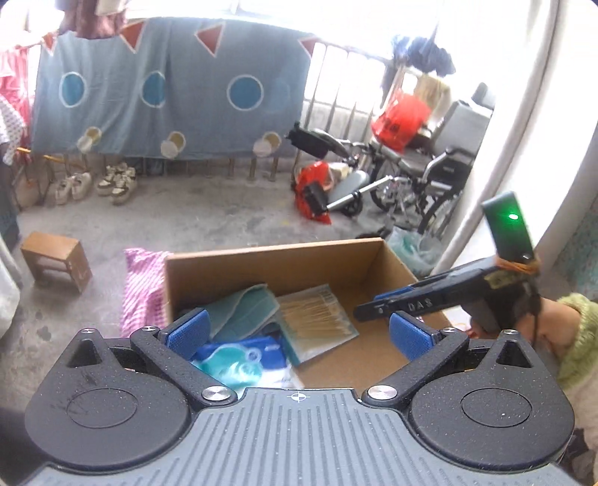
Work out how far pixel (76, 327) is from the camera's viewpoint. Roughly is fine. 0.70 meters
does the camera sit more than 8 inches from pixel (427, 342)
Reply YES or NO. NO
